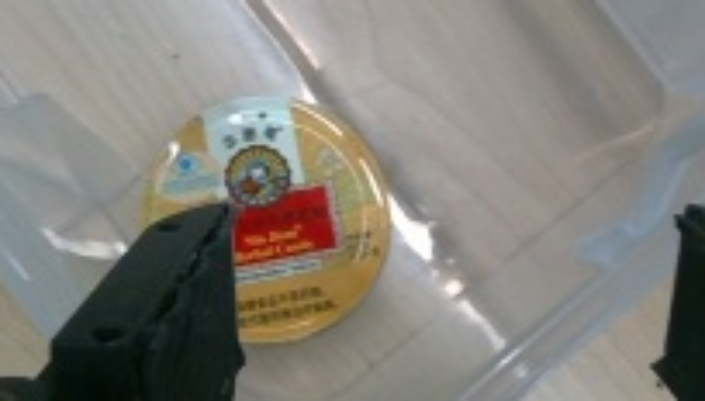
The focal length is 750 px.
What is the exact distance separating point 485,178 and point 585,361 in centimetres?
6.7

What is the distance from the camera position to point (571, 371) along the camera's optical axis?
0.237m

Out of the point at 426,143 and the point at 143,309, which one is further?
the point at 426,143

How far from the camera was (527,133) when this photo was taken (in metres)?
0.245

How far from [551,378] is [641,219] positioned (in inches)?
2.38

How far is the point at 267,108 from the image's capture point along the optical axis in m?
0.215

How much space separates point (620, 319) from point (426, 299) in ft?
0.210

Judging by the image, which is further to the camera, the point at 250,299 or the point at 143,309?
the point at 250,299

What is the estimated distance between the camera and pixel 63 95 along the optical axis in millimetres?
238

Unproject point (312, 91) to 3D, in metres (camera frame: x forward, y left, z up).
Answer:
(0.242, 0.012, 0.035)

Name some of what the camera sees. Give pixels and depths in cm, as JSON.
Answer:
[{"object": "tin", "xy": [295, 181], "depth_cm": 21.2}]

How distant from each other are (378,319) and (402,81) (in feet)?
0.253

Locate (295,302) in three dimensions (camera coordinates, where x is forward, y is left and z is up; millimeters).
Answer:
(208, 15, -28)

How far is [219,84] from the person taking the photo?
0.241m

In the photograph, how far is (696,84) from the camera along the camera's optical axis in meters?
0.251

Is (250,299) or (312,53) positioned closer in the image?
(250,299)

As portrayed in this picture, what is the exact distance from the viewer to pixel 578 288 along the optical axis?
240mm

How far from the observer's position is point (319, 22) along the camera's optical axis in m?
0.245
